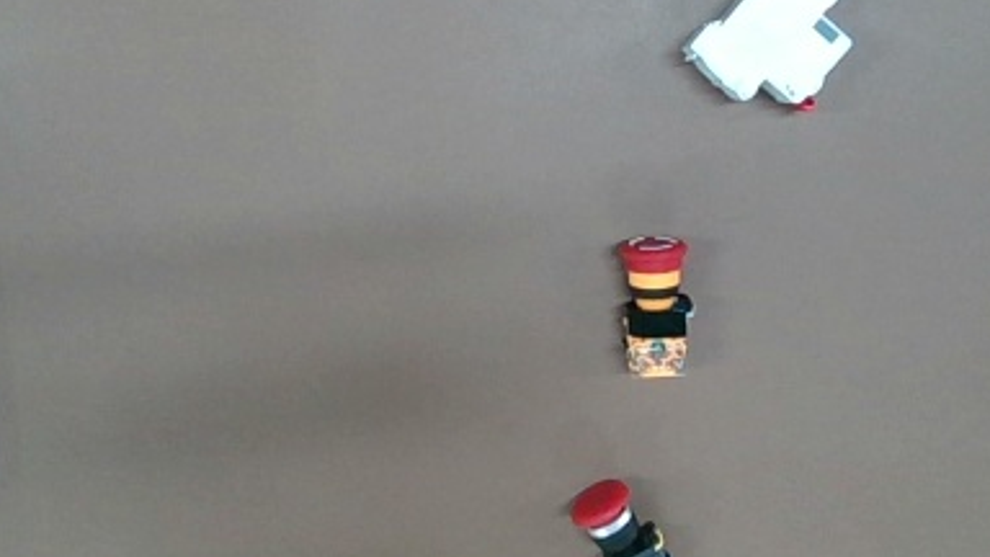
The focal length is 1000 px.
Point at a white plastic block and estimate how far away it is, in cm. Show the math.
Position in the image: (777, 47)
Endpoints: (737, 1), (825, 76)
Size in the image = √((825 - 737)² + (76 - 1)²) = 116 px
Actual size ≈ 6.3 cm
Distance from the camera = focal length × actual size / size in the image = 1000 × 6.3 / 116 = 54.3 cm
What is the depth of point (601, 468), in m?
0.61
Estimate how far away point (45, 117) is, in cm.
58.9
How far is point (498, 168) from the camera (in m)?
0.58
